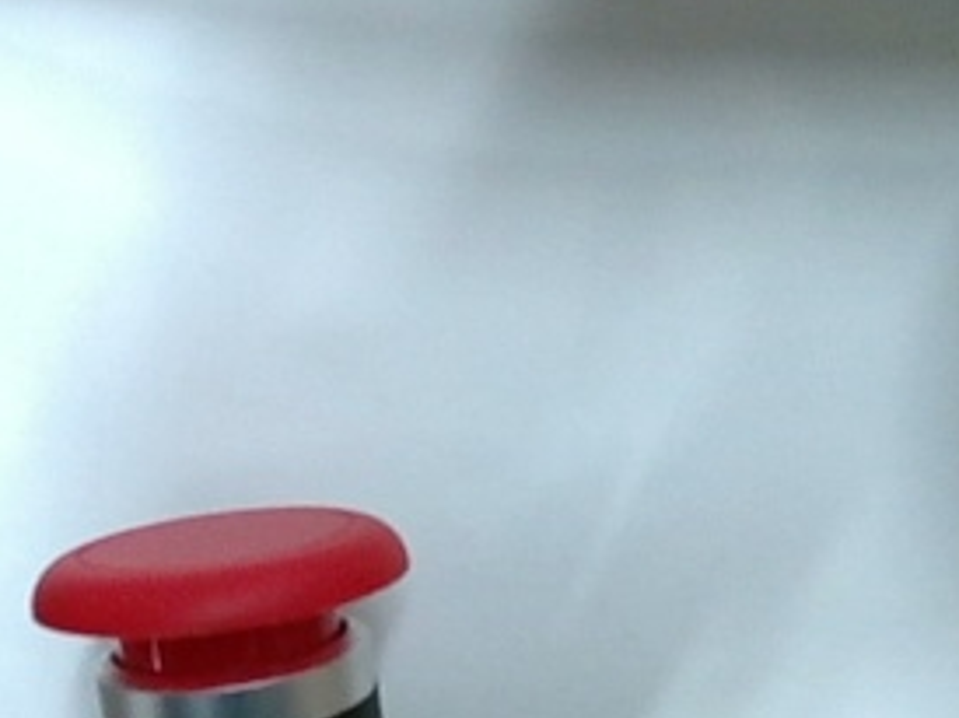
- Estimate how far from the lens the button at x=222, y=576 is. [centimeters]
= 13.2
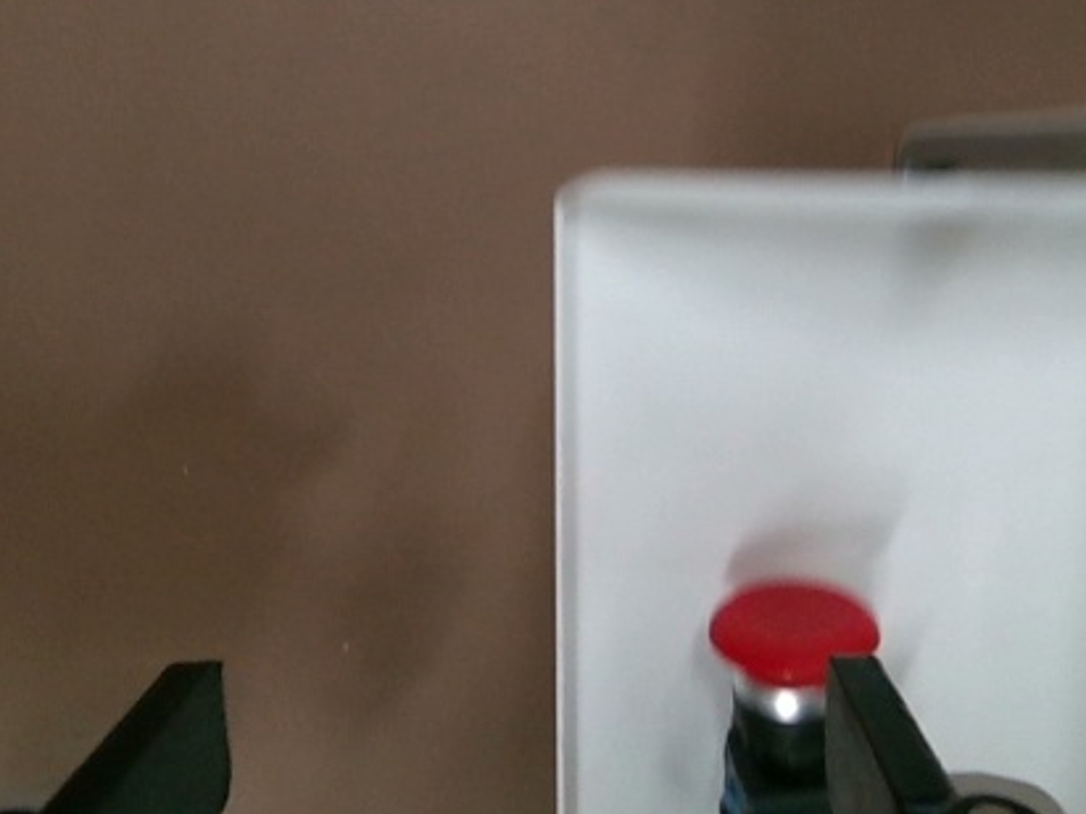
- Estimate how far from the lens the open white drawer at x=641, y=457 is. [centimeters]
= 23.4
